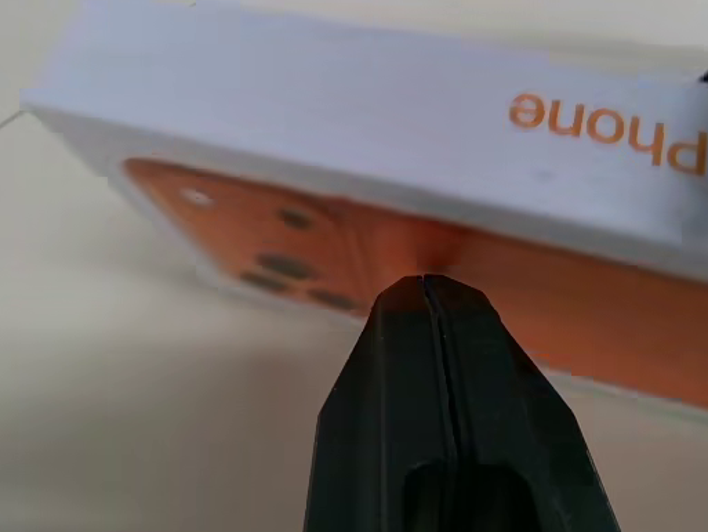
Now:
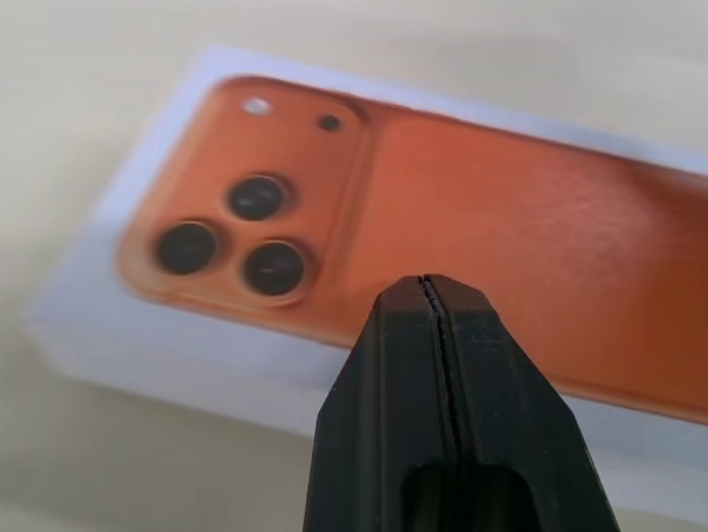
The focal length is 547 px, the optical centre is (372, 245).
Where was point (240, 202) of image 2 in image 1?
moved
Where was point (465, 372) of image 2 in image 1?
on the gripper
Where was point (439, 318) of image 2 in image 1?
on the gripper
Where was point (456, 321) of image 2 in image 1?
on the gripper
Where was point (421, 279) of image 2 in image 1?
on the gripper
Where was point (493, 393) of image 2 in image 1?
on the gripper
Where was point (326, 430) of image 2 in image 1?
on the gripper
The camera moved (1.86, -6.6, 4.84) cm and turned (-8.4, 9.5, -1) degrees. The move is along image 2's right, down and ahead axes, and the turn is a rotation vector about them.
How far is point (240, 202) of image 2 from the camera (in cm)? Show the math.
Same point in image 1: it moved, so can't triangulate
Estimated depth ≈ 11.3 cm
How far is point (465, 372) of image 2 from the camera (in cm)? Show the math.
Same point in image 1: it moves with the camera, so can't triangulate
Estimated depth ≈ 6.6 cm
